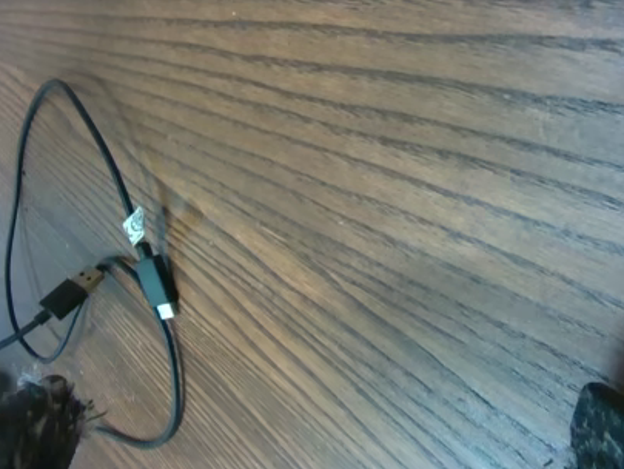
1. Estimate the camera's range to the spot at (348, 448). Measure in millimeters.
158 millimeters.
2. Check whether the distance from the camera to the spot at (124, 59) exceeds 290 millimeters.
No.
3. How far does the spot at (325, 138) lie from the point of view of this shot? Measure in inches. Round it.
6 inches.
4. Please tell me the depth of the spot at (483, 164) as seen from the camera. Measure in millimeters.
113 millimeters.
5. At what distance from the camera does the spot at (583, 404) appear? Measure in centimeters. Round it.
9 centimeters.
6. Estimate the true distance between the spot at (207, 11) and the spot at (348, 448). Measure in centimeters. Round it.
15 centimeters.
